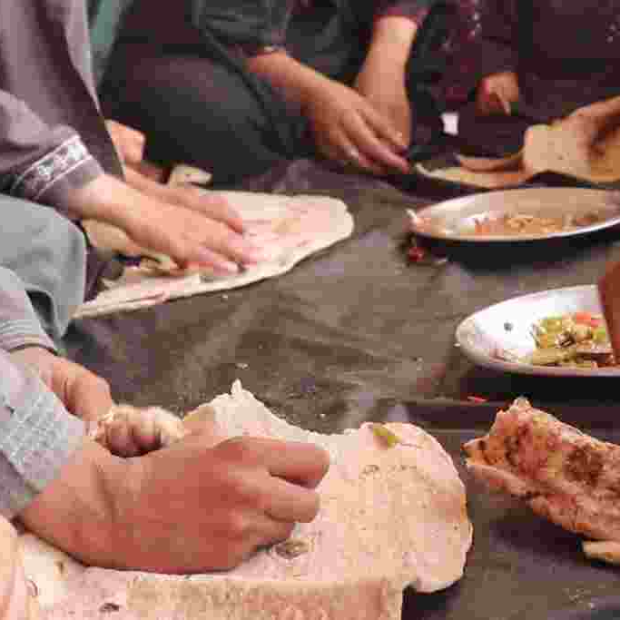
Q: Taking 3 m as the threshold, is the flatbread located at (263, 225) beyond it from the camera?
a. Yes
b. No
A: b. No
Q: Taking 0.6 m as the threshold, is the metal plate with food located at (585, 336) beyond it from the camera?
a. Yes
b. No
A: a. Yes
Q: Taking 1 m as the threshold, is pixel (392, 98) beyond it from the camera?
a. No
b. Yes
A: b. Yes
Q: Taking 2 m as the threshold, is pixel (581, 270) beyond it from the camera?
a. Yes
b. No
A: b. No
